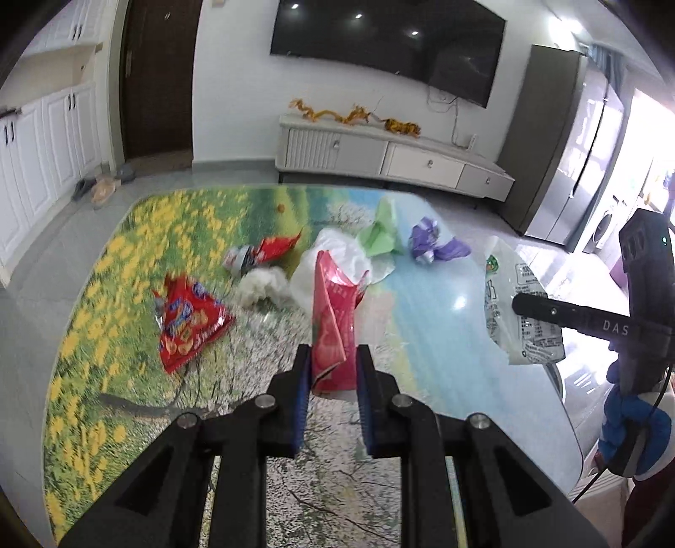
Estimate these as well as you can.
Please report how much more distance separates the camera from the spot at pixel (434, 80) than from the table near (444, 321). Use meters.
0.981 m.

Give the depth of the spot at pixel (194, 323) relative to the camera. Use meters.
0.212 m.

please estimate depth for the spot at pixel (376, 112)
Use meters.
1.447 m.

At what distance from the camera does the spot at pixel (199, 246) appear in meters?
0.305 m.

